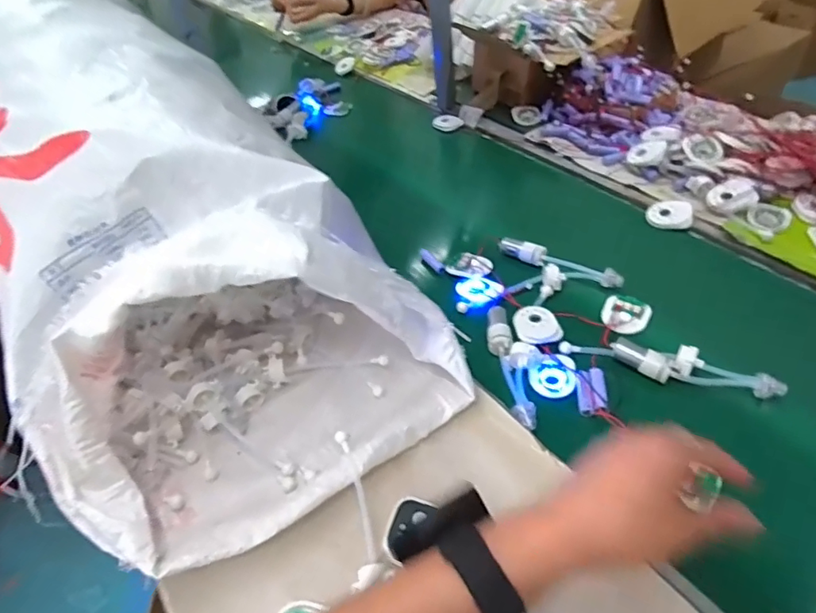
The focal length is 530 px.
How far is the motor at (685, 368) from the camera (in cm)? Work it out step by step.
Edges: (559, 348), (786, 385)
Physical size ≈ 24.1 cm
Size in the image = √((786 - 559)² + (385 - 348)²) = 230 px
Distance = focal length × physical size / size in the image = 530 × 24.1 / 230 = 55.5 cm
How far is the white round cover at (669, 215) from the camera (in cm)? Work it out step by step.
Edges: (644, 215), (693, 215)
Physical size ≈ 6.9 cm
Size in the image = 693 - 644 = 49 px
Distance = focal length × physical size / size in the image = 530 × 6.9 / 49 = 74.6 cm
